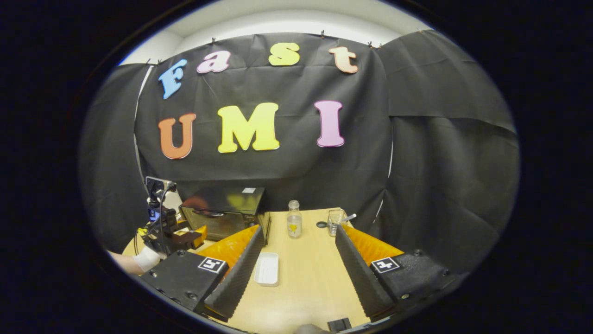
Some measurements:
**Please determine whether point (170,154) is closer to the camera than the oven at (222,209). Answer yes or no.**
no

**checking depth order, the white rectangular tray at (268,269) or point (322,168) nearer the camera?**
the white rectangular tray at (268,269)

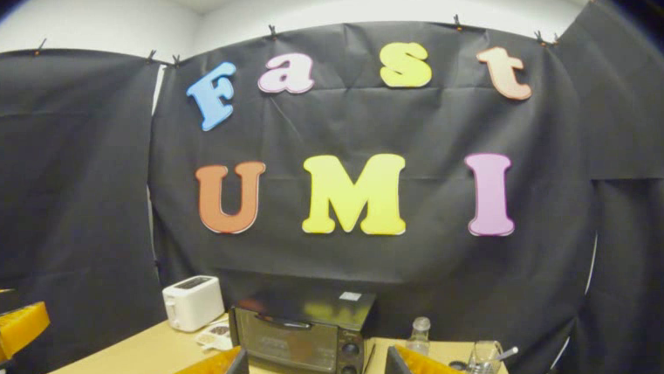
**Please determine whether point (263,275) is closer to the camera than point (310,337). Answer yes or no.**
no

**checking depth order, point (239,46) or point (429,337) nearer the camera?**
point (429,337)

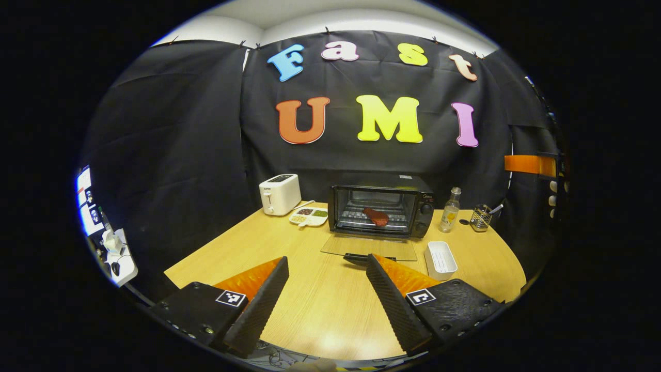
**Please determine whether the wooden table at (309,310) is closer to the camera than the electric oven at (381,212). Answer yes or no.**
yes

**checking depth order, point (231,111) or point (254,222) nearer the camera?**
point (254,222)

